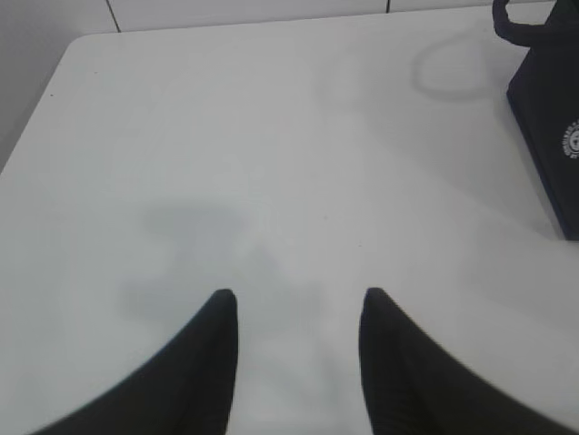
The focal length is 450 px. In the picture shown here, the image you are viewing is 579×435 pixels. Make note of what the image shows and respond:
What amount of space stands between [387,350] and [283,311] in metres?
0.313

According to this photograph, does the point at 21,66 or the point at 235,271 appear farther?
the point at 21,66

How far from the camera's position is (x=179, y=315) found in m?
0.404

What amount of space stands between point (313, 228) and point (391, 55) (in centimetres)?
31.2

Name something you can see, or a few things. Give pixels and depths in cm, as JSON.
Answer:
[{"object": "lunch bag", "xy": [549, 118], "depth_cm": 43.6}]

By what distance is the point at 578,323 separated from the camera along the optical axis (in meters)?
0.374

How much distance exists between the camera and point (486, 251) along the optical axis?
42.1 centimetres

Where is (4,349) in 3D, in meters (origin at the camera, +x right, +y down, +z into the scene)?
(-0.248, 0.114, 0.397)

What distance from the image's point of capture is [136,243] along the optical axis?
45.6cm

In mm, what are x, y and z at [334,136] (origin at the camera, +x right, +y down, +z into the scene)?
(53, -97, 530)

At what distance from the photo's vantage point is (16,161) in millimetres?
543

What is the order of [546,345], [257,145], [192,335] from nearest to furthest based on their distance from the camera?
[192,335], [546,345], [257,145]

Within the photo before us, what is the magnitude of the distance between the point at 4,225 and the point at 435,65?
0.554m

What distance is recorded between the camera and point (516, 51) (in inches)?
23.68

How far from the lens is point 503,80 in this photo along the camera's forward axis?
0.567 m

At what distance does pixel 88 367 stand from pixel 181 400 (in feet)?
1.179

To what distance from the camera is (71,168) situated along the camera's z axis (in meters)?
0.528

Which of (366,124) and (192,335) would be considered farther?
(366,124)
